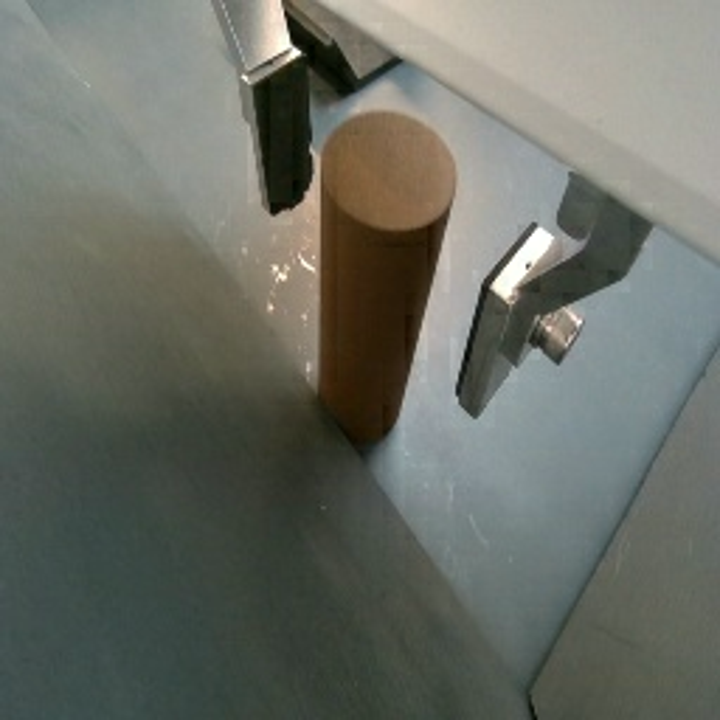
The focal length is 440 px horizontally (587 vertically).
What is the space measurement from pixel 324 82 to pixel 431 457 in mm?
222

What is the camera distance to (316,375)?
8.41 inches

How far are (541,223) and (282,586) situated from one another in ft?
0.76

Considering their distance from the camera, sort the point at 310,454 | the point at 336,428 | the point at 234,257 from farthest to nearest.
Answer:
1. the point at 234,257
2. the point at 336,428
3. the point at 310,454

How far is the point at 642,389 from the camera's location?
0.22 meters

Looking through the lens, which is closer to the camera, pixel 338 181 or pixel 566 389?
pixel 338 181

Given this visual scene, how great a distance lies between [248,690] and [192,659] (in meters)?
0.01

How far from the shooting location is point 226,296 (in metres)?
0.21

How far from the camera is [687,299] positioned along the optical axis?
9.78 inches

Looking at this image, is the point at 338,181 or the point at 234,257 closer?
the point at 338,181

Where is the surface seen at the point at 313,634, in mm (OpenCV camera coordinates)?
(-10, 51, 108)

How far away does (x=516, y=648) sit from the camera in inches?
6.64

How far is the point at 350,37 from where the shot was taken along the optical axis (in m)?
0.33

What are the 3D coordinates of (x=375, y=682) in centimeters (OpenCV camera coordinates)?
(0.6, 6.2, 11.1)

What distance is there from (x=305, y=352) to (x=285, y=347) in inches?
0.40

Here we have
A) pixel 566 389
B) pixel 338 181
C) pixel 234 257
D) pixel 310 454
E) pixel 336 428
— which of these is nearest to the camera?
pixel 338 181

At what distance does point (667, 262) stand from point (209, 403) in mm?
268

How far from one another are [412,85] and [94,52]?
231 millimetres

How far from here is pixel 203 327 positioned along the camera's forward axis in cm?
17.4

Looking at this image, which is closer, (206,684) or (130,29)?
(206,684)

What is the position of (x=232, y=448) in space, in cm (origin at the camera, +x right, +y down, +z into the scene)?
(-3.7, 2.1, 13.6)

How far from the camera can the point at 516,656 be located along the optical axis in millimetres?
167

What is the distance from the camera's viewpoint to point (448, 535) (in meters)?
0.18
